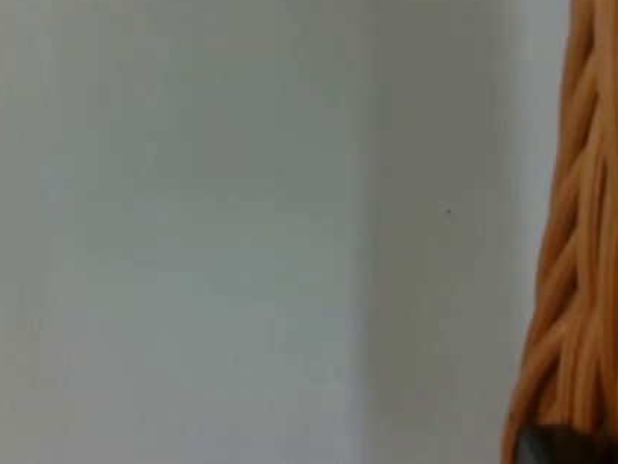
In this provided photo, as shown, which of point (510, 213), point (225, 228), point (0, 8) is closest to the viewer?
point (0, 8)

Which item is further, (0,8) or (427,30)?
(427,30)

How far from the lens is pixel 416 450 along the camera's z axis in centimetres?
30.5

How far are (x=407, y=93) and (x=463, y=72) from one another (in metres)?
0.022

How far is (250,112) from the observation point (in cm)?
25.9

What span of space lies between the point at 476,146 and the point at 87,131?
13.0 centimetres

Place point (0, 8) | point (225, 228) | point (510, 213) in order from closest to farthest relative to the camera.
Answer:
point (0, 8) → point (225, 228) → point (510, 213)

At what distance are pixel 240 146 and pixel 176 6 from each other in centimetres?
4.2

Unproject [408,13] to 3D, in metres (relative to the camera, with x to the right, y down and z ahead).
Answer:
(0.031, -0.067, 0.281)

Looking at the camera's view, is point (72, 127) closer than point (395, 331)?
Yes

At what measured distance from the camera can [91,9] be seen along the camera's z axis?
0.233 metres

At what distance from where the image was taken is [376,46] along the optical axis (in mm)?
277

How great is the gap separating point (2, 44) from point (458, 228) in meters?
0.155

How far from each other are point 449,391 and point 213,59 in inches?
5.46

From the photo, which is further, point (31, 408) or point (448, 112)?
point (448, 112)

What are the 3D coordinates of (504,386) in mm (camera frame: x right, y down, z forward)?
(68, 54, 320)

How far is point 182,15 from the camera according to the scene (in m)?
0.246

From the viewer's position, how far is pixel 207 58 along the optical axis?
0.251 m

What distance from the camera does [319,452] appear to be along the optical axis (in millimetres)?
286

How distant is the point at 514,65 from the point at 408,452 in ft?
0.435

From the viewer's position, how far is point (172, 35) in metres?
0.245

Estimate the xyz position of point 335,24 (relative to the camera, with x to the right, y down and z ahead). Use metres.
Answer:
(0.008, -0.062, 0.269)

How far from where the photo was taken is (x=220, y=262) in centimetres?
26.0
